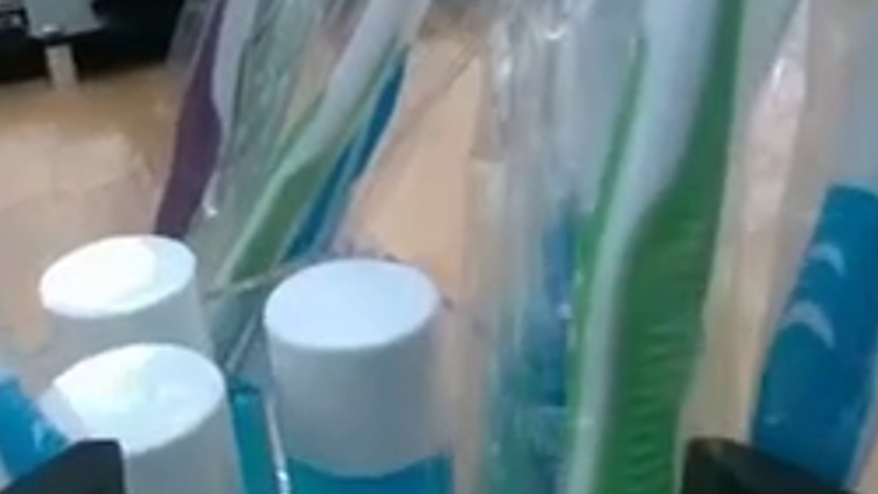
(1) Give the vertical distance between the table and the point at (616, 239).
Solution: It's 0.123 m up.
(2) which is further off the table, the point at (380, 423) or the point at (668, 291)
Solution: It's the point at (668, 291).
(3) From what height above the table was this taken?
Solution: It's 0.172 m up.
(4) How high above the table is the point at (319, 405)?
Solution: It's 0.087 m up.
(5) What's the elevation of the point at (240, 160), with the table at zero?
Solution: Its height is 0.098 m.
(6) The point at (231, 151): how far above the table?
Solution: It's 0.099 m up.
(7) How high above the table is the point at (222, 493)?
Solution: Its height is 0.084 m.
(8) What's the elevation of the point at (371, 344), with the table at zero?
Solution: Its height is 0.095 m.
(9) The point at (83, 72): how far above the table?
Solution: It's 0.000 m up.
